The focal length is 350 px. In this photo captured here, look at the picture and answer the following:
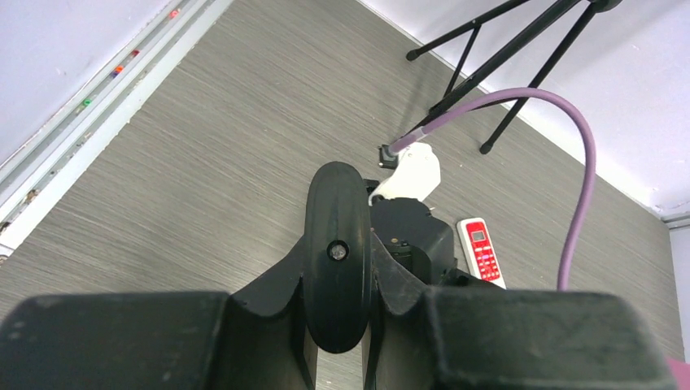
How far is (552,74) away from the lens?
69.1 cm

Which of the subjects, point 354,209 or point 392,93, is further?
point 392,93

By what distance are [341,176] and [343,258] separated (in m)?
0.019

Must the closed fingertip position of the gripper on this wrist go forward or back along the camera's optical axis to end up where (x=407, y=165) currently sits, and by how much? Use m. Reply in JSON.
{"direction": "forward", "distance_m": 0.196}

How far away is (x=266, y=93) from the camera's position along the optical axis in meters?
0.516

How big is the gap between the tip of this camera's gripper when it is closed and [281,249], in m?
0.314

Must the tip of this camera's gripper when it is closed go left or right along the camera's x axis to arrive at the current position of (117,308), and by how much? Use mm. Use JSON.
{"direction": "left", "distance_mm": 19}

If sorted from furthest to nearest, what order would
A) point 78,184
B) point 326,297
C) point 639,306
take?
point 639,306 > point 78,184 > point 326,297

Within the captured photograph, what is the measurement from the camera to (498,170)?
0.675m

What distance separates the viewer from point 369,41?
64.7 cm

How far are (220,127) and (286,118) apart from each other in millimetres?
96

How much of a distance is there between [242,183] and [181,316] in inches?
17.32

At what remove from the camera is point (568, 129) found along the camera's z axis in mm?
777

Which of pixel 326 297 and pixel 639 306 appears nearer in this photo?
pixel 326 297

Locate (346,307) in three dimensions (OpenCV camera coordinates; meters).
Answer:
(0.000, 0.026, 0.080)

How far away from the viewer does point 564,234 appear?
694 millimetres

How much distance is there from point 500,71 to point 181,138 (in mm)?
625

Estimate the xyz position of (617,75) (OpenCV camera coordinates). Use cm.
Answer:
(51.1, -22.6, 65.0)

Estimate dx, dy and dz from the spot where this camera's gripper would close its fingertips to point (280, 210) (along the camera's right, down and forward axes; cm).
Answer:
(-8.2, 0.1, 31.7)

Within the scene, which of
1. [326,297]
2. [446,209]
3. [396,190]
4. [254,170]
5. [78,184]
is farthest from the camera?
[446,209]

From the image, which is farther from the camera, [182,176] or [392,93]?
[392,93]

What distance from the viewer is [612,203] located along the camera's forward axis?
2.645 ft

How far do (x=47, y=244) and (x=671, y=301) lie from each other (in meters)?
1.128

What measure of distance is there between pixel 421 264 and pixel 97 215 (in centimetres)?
34.7

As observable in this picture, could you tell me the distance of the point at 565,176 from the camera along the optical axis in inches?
30.01

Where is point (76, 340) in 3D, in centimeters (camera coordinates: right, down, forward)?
(-2.5, 1.3, 3.2)

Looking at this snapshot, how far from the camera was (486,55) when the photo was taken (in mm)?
704
